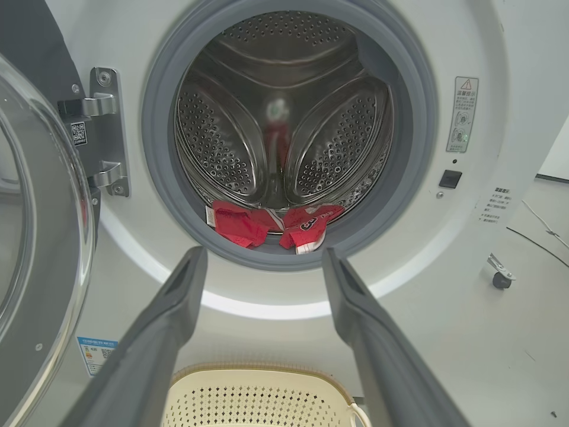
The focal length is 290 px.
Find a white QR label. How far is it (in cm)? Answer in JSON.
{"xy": [466, 83], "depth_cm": 30.0}
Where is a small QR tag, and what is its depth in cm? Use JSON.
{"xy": [78, 126], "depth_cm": 26.7}
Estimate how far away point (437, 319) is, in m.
0.459
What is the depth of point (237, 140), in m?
0.672
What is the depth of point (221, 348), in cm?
46.2
